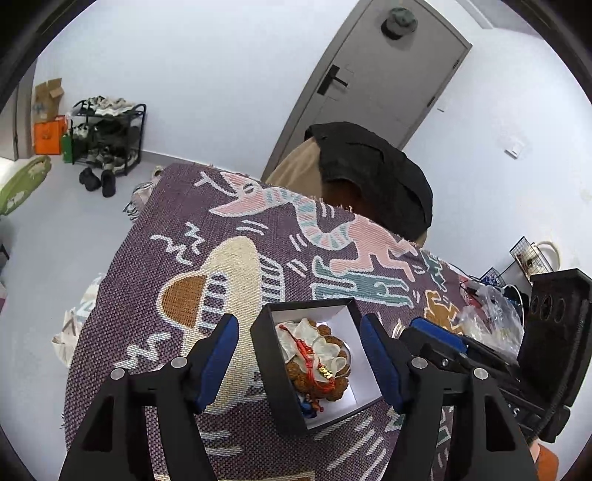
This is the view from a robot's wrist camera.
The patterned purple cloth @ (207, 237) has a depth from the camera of 28 centimetres.
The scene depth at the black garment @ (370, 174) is 58 centimetres.
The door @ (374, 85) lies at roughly 115 centimetres from the camera.
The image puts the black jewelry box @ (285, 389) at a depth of 16 centimetres.
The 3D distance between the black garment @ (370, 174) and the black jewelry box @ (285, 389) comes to 58 centimetres.
